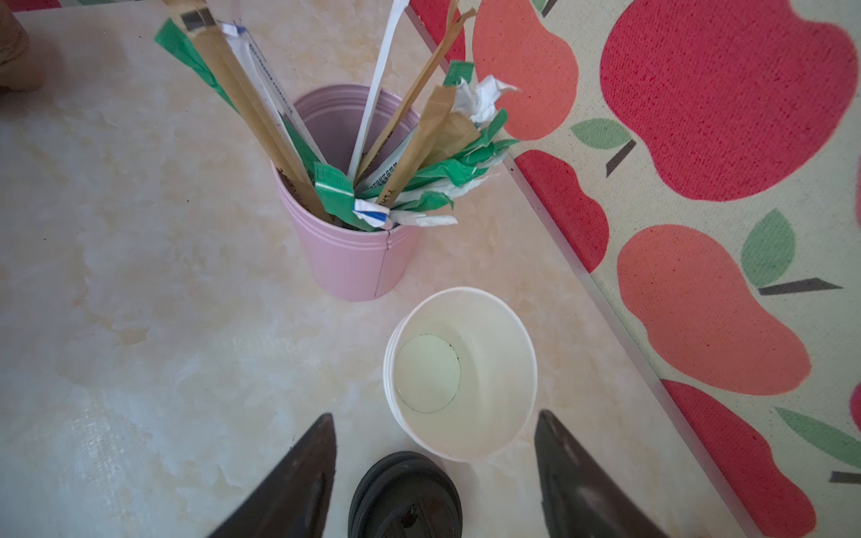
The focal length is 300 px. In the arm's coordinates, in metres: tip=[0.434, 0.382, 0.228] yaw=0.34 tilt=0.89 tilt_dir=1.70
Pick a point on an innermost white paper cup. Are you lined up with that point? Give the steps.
Innermost white paper cup: at (432, 376)
Where the gripper would land, going straight down: (391, 410)
Error right in the image ≈ 0.052 m
Error up in the image ≈ 0.022 m
Image right, in the arm's axes = (cos(yaw), sin(yaw)) = (cos(0.34), sin(0.34)) = (0.943, 0.333)
Image up, in the arm's axes = (-sin(yaw), cos(yaw)) = (-0.333, 0.943)
Move = error right · image right + error up · image up = 0.052 · (0.943, 0.333) + 0.022 · (-0.333, 0.943) = (0.042, 0.038) m
Goal = tip + move = (0.434, 0.382) + (0.042, 0.038) = (0.476, 0.420) m
Length of the move = √(0.042² + 0.038²) = 0.057 m
Lined up (within 0.02 m)? 0.057 ≥ 0.02, so no
